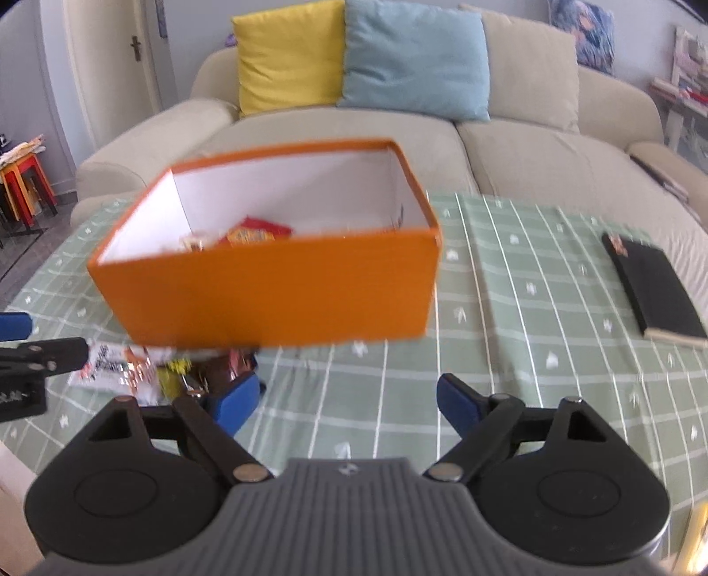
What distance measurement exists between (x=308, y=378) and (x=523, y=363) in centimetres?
19.0

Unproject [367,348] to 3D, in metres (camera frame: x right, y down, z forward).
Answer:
(0.016, 0.044, 0.290)

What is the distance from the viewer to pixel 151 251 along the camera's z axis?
324 millimetres

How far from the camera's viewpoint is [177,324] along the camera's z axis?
0.263 metres

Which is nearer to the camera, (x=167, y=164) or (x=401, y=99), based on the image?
(x=167, y=164)

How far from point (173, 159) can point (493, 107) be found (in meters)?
0.913

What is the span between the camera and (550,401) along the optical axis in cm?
23.7

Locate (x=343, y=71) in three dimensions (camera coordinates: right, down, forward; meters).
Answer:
(-0.020, -0.688, 0.837)

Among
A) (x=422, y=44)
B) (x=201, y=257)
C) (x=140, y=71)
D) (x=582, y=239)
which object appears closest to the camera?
(x=201, y=257)

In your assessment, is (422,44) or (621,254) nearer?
(621,254)

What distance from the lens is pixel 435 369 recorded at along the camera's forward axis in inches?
10.67

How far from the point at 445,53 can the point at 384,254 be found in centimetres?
84.5

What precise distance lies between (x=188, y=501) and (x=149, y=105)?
3116 mm

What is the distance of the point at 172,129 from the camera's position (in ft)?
2.525

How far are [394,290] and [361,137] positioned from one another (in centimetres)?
53.8

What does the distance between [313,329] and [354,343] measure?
0.134 ft

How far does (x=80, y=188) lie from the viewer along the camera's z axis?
655 millimetres

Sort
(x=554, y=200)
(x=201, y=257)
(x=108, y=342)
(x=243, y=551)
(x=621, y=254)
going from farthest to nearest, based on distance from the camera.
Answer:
(x=554, y=200) > (x=621, y=254) > (x=108, y=342) > (x=201, y=257) > (x=243, y=551)

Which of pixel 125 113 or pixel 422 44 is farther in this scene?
pixel 125 113

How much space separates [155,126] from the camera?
764 millimetres

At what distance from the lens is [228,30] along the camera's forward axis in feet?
3.230

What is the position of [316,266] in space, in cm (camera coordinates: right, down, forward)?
(-2.3, -2.2, 22.8)

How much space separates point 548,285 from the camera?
0.337m
